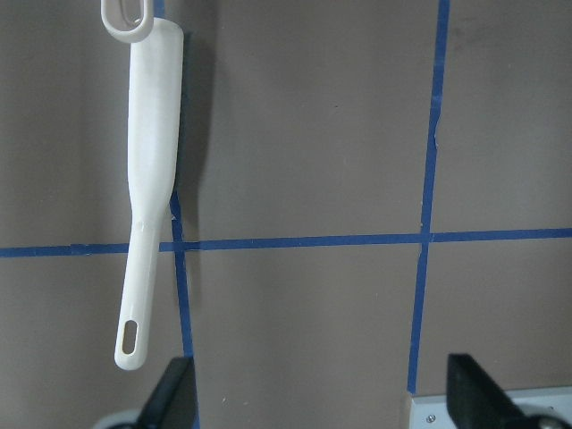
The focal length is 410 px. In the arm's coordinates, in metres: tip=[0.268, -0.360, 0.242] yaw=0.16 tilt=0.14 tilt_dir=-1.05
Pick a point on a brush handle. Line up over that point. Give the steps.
Brush handle: pixel (155, 69)
Spot straight below the gripper: (288, 219)
Error right in the image ≈ -0.100 m
Error up in the image ≈ 0.134 m
Image right, in the arm's axes = (cos(yaw), sin(yaw)) = (cos(0.16), sin(0.16)) = (0.987, 0.159)
Image up, in the arm's axes = (-sin(yaw), cos(yaw)) = (-0.159, 0.987)
Move = error right · image right + error up · image up = -0.100 · (0.987, 0.159) + 0.134 · (-0.159, 0.987) = (-0.120, 0.116) m
New position = tip + move = (0.268, -0.360) + (-0.120, 0.116) = (0.148, -0.244) m
Distance to move = √((-0.120)² + 0.116²) = 0.167 m
Lined up before the move (within 0.02 m)? 0.167 ≥ 0.02, so no
